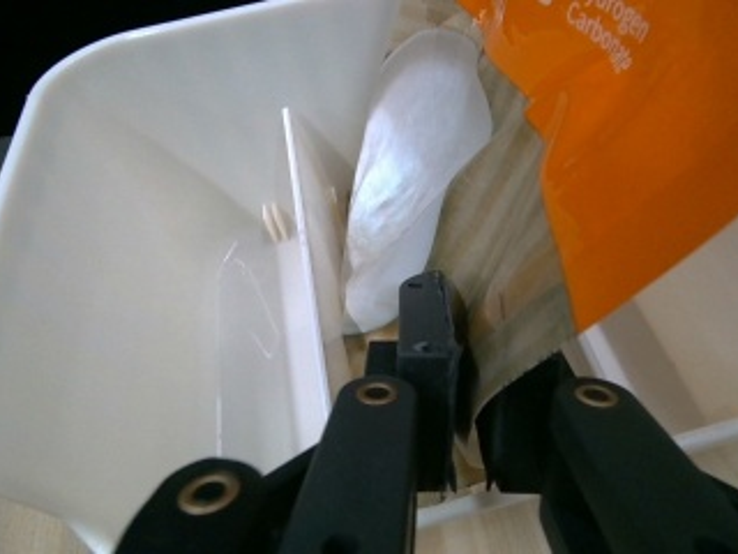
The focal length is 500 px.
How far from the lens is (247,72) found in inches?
6.56

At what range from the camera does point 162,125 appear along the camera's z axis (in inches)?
6.81

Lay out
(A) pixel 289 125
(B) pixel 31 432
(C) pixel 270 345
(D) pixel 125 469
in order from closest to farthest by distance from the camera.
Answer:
(B) pixel 31 432
(D) pixel 125 469
(A) pixel 289 125
(C) pixel 270 345

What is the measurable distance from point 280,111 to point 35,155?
76mm

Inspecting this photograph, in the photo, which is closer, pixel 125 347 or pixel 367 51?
pixel 125 347

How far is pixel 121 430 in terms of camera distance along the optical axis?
0.424ft

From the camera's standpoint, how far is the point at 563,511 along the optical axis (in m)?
0.064

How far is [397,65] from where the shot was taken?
15.2 cm

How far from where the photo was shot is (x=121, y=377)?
136 mm

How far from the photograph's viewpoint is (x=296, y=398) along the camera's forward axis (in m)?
0.179

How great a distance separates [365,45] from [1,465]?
14.6cm

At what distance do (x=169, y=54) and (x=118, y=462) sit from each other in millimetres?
118

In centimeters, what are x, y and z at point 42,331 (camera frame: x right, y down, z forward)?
(-7.1, 1.2, 11.5)

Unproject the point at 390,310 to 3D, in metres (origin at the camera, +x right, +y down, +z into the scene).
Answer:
(0.006, 0.008, 0.126)

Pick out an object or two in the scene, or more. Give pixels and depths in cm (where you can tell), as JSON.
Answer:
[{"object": "bin", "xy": [93, 287], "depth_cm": 13.7}, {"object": "bag", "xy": [702, 114]}]

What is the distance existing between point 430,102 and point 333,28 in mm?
53

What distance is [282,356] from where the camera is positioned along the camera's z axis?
18.9 cm

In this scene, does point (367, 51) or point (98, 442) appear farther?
point (367, 51)
